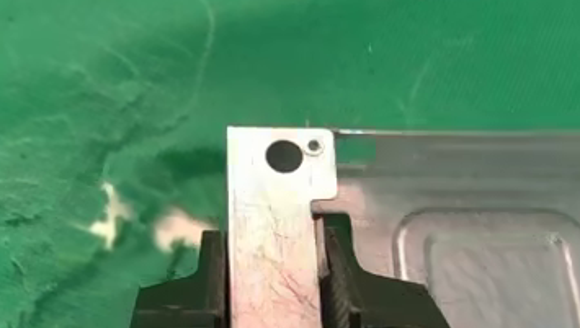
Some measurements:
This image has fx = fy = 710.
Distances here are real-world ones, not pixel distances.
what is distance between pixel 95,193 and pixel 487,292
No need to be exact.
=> 10 centimeters.
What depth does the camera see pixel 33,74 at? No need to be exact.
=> 19 centimeters.
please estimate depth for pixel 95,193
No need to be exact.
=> 18 centimeters.
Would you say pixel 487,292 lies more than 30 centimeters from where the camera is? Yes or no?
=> No.
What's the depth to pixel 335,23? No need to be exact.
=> 22 centimeters.
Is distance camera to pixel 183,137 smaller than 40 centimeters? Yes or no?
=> Yes.
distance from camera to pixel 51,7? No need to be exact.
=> 20 centimeters.
